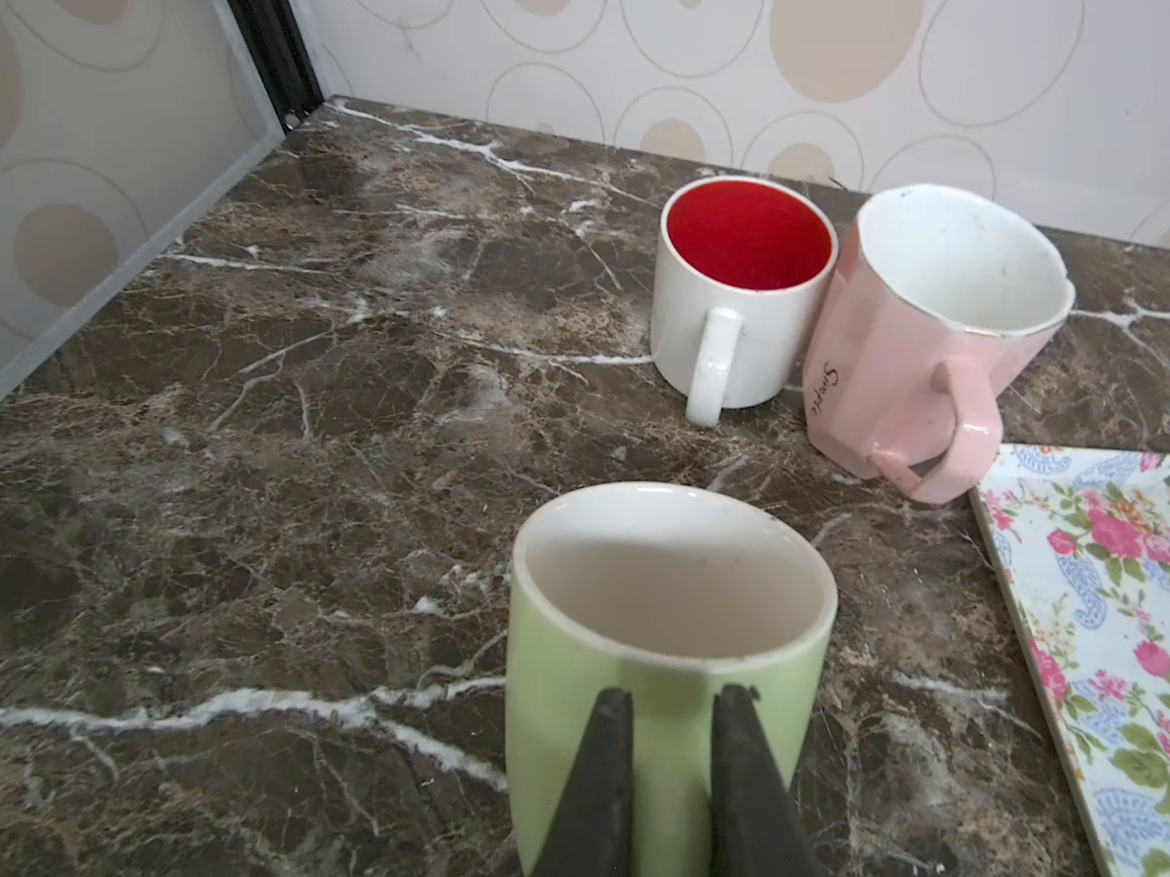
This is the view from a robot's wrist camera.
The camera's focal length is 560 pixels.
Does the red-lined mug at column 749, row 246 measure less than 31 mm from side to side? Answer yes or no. No
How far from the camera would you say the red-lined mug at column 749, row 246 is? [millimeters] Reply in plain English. The z-distance from the camera to the red-lined mug at column 749, row 246 is 304 mm.
